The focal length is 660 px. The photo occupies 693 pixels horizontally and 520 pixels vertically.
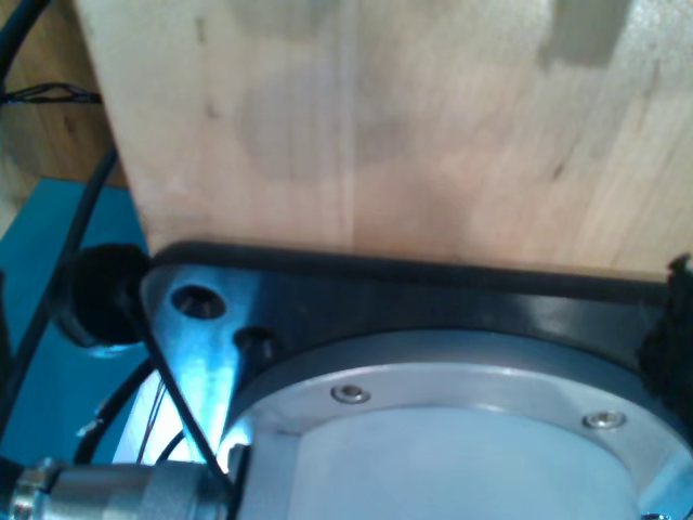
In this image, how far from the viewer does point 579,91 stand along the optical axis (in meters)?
0.10

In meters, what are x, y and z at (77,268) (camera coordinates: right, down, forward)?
(-0.060, 0.001, 0.150)

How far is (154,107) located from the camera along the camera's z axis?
0.11 metres

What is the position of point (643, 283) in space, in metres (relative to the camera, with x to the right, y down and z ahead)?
(0.059, 0.004, 0.131)

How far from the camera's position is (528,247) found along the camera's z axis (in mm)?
128

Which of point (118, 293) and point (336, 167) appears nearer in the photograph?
point (336, 167)

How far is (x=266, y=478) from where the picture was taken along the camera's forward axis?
0.483ft

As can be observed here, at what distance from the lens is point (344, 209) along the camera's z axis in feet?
0.41

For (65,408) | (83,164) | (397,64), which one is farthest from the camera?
(83,164)

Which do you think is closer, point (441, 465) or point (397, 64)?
point (397, 64)

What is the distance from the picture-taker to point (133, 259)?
156 millimetres

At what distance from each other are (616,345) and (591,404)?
0.01 m

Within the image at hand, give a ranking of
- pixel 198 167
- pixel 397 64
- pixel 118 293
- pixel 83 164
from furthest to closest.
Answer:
pixel 83 164
pixel 118 293
pixel 198 167
pixel 397 64

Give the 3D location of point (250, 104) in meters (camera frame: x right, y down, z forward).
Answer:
(-0.016, -0.027, 0.111)

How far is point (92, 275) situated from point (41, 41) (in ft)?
3.63

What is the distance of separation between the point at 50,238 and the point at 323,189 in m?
1.29

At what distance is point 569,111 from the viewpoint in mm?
105

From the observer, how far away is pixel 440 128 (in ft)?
0.36

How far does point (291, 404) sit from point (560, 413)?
0.189 ft

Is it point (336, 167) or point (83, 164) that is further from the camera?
point (83, 164)

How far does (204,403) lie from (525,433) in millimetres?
83

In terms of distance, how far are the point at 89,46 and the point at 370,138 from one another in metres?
0.05

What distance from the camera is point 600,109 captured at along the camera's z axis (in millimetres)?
104
